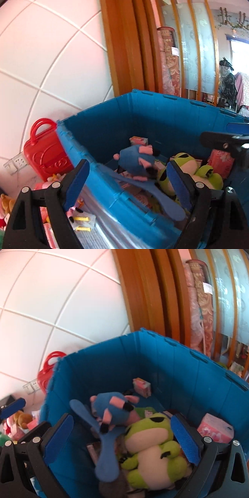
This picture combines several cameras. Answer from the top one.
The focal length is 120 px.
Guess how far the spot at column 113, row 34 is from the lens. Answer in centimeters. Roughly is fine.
53 cm
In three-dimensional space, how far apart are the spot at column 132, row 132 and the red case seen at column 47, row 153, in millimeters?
441 mm
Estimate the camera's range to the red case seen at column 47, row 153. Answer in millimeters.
415 mm
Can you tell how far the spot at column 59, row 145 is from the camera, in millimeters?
452 mm
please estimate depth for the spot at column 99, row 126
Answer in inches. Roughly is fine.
19 in
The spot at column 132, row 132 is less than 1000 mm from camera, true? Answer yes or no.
yes
